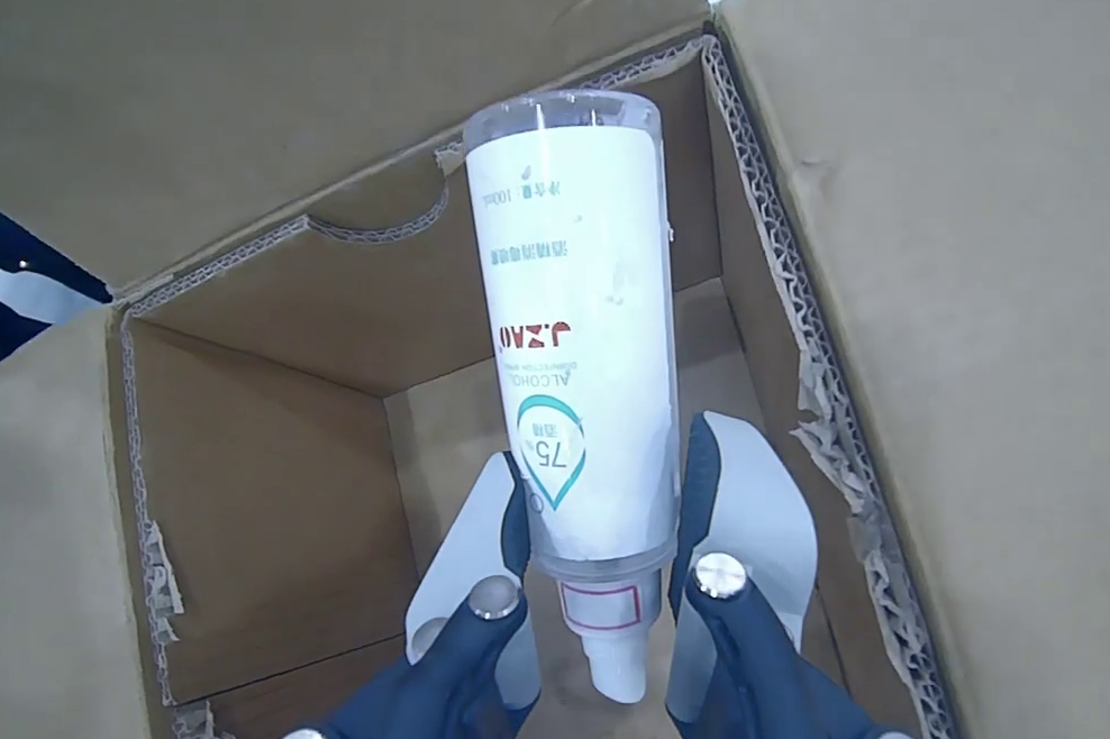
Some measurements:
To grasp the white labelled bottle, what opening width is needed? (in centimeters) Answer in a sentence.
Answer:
A grasp on the white labelled bottle requires a jaw opening of about 3.3 centimetres.
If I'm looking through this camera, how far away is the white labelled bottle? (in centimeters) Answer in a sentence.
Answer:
Relative to the camera, the white labelled bottle sits at a depth of 9.4 centimetres.
